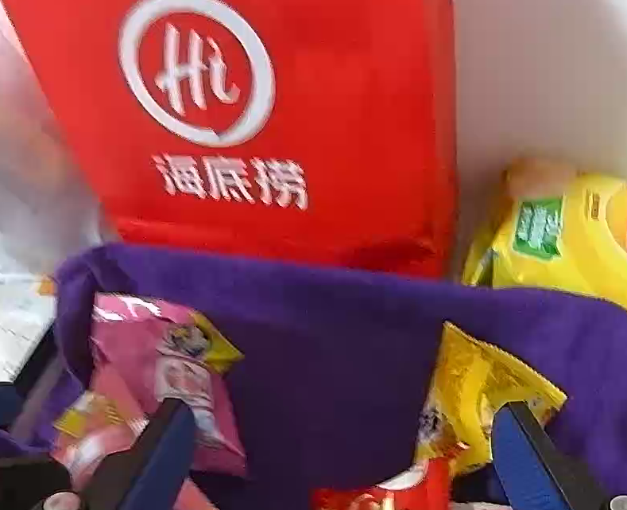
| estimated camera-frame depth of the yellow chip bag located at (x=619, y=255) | 9 in |
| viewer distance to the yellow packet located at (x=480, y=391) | 7 in |
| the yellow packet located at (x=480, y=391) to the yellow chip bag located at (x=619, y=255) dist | 5 in |
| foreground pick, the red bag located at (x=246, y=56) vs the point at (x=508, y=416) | the point at (x=508, y=416) |
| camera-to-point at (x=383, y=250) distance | 10 in |
